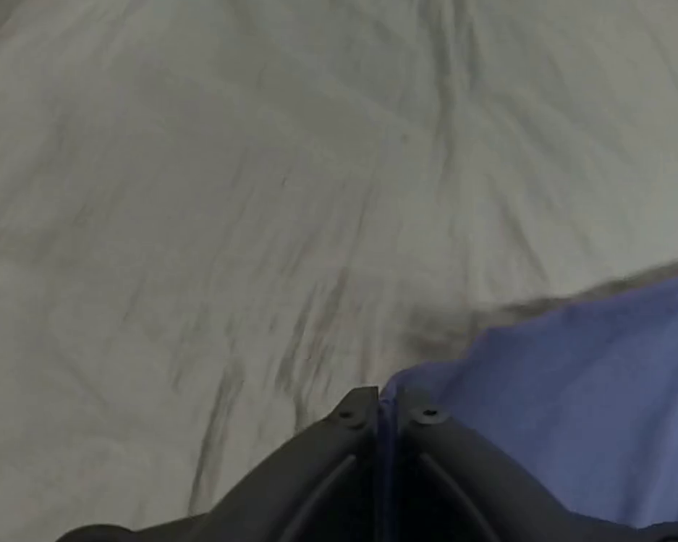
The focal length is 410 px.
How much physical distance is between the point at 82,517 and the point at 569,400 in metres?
0.222

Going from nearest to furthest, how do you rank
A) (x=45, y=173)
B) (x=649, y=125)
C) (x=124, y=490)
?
1. (x=124, y=490)
2. (x=45, y=173)
3. (x=649, y=125)

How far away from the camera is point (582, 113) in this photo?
25.2 centimetres

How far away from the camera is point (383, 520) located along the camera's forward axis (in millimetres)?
97

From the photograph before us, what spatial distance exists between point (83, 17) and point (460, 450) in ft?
1.125

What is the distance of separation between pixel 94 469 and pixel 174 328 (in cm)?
7.0

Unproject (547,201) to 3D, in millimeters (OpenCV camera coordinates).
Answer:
(120, -38, 214)

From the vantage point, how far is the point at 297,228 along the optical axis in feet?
0.618

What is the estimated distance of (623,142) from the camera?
247mm

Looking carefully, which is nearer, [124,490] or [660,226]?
[124,490]

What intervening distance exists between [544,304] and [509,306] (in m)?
0.021

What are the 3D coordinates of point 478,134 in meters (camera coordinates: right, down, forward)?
(0.083, -0.080, 0.225)

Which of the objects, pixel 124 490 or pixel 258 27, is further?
pixel 258 27

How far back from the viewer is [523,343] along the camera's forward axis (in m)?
0.181

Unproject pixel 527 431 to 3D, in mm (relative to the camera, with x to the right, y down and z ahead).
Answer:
(83, 76, 166)

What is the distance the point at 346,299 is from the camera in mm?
179

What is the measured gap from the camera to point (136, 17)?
0.233 m

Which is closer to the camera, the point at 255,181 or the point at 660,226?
the point at 255,181

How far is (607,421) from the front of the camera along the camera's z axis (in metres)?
0.172

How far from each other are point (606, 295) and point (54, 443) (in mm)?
277

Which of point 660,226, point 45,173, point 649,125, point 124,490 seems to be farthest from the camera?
point 649,125

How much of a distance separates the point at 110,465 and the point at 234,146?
0.159 metres

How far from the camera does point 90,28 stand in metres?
0.225
